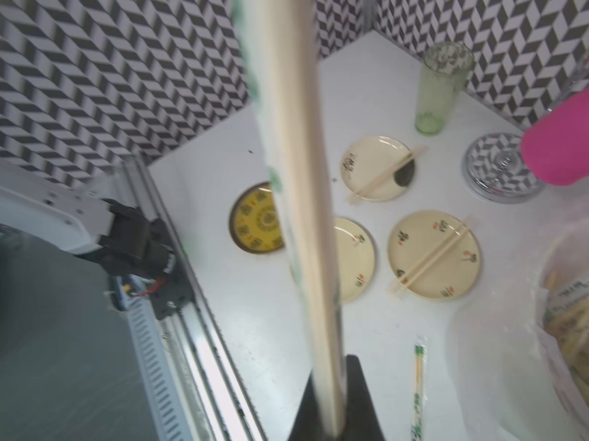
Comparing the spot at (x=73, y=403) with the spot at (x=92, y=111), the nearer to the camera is the spot at (x=73, y=403).
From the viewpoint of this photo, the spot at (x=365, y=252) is 43 cm away.
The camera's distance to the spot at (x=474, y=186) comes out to 44 cm.
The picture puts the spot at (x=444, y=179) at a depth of 47 cm.
